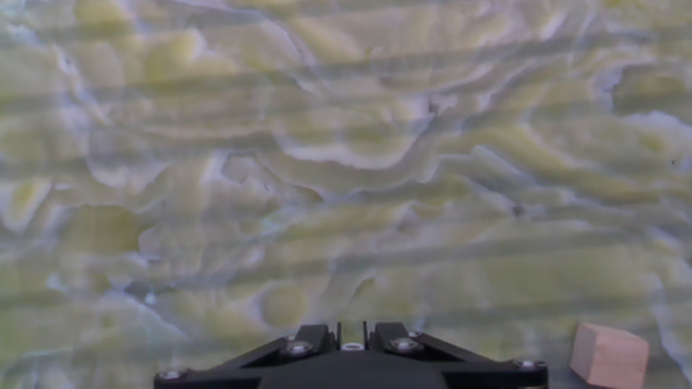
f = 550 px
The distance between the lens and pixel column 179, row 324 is 33.6 cm.
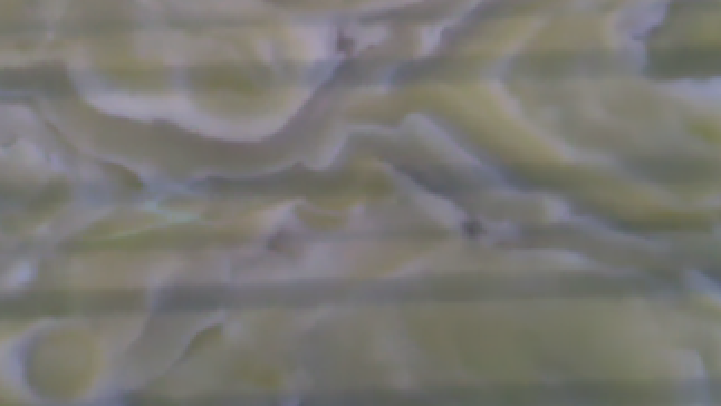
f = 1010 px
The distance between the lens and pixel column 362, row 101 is 36.0 cm.
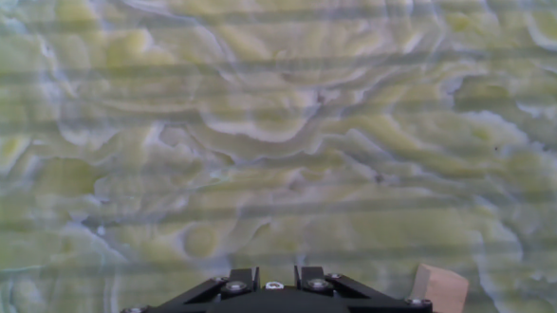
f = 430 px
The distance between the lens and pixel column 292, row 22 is 34.9 cm.
